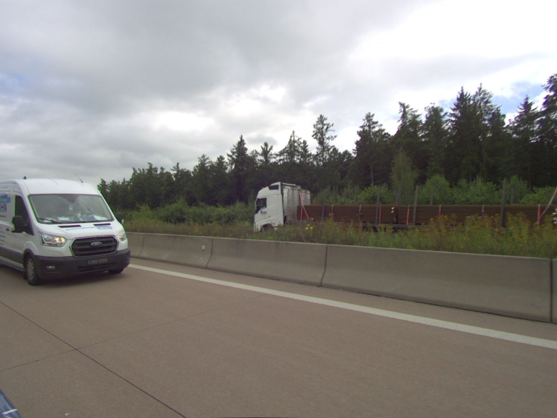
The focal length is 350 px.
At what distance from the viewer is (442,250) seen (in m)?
6.37

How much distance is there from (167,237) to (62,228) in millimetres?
3364

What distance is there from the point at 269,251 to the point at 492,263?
168 inches

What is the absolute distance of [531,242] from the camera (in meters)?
5.87

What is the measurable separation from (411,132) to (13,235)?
7770 centimetres

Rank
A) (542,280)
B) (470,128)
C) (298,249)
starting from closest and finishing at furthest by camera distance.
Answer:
(542,280) < (298,249) < (470,128)

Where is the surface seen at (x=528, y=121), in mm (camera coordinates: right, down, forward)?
(45213, -15479, 65798)

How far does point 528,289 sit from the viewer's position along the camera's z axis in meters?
5.08

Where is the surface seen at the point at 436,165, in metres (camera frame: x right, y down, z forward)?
(30.32, -8.11, 68.84)

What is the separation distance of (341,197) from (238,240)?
14136mm

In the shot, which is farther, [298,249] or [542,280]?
[298,249]

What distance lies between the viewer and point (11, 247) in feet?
30.6

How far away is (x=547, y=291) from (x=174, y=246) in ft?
28.2

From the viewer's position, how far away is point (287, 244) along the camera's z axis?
25.3 ft

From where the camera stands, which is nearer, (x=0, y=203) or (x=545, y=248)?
(x=545, y=248)

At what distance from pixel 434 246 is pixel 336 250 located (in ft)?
5.84

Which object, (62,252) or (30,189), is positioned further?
(30,189)

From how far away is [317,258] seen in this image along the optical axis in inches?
280

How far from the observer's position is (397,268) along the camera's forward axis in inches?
246

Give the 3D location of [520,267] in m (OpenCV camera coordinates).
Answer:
(3.44, 0.80, 5.16)

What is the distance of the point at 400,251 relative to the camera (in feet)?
20.3

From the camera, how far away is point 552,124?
195ft

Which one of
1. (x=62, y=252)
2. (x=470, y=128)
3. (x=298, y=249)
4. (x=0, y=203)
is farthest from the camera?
(x=470, y=128)
